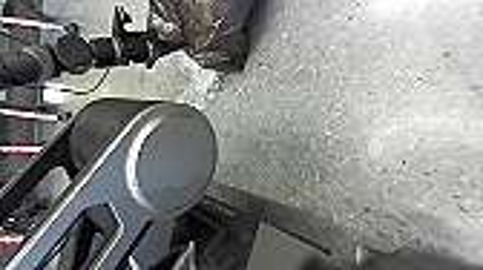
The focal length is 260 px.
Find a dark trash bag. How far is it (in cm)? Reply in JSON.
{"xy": [202, 24], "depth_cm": 52.9}
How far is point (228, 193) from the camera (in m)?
0.620
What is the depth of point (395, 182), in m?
0.389
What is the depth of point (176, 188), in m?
0.285
